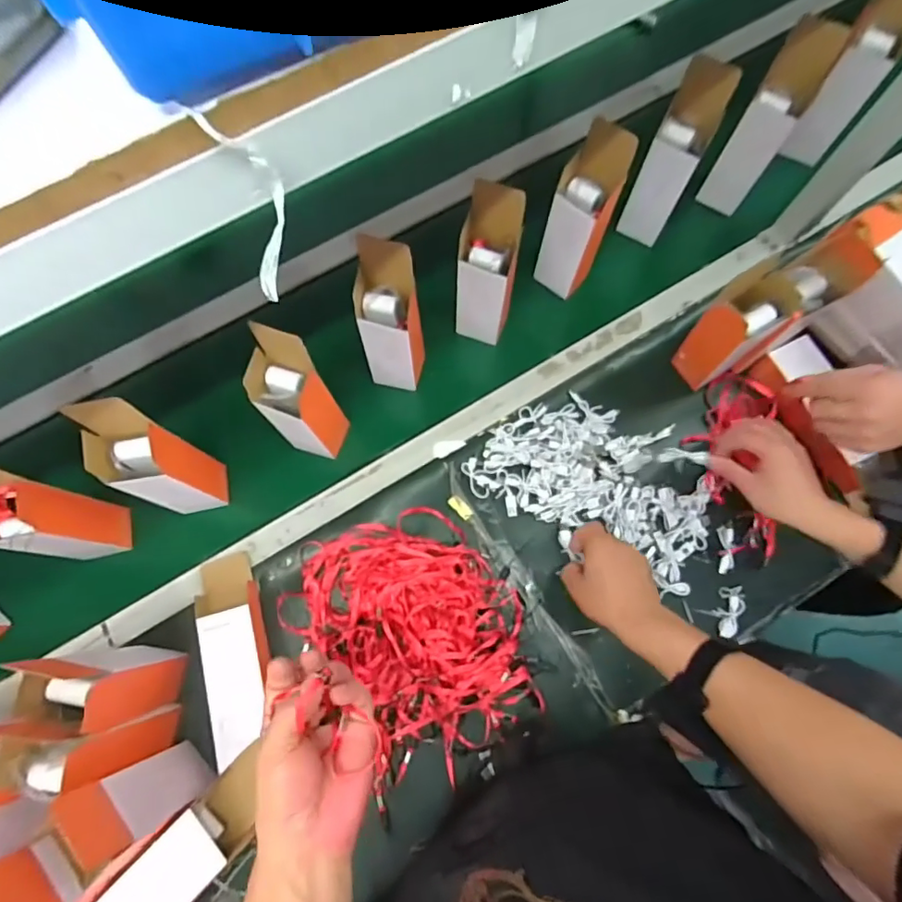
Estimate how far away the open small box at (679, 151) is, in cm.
74.1
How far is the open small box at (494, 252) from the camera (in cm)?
69.2
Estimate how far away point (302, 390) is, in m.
0.62
